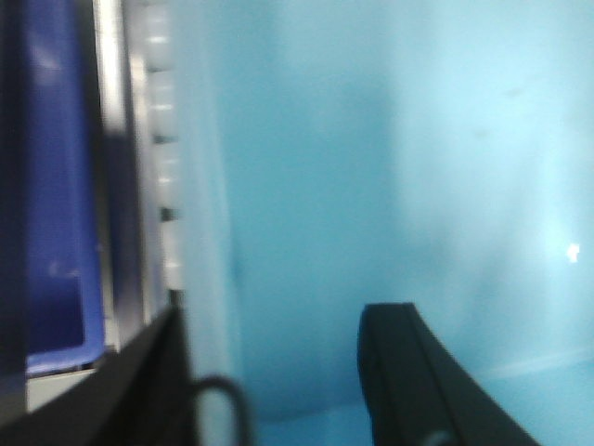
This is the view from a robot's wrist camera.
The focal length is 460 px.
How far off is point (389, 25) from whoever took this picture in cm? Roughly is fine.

20 cm

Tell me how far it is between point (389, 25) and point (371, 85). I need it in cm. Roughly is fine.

3 cm

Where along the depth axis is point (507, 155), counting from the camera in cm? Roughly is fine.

21 cm

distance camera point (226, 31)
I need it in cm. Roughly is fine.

20 cm

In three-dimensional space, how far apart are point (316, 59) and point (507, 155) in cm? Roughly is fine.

10 cm

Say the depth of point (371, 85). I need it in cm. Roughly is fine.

21 cm

